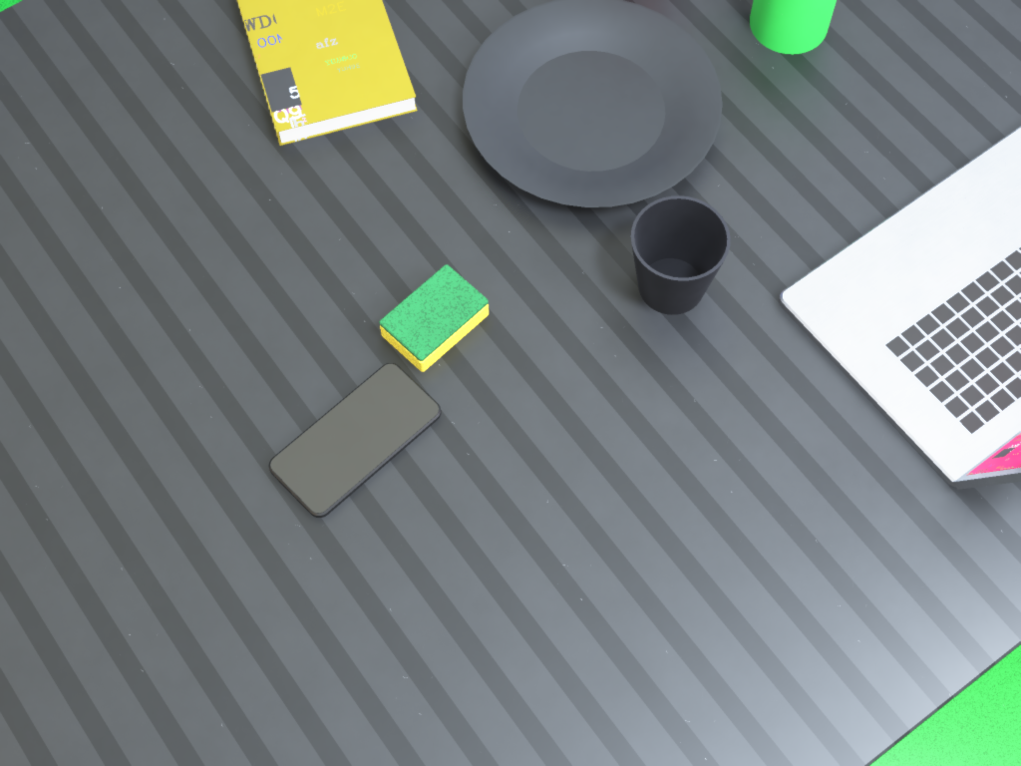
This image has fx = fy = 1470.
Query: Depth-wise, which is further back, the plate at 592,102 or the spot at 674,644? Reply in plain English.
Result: Measured from the camera, the farther of the plate at 592,102 and the spot at 674,644 is the plate at 592,102.
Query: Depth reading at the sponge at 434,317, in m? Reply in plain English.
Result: Seen from the camera, the sponge at 434,317 lies at a depth of 1.34 m.
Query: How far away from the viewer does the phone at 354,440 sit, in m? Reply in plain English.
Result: The scene depth at the phone at 354,440 is 1.30 m.
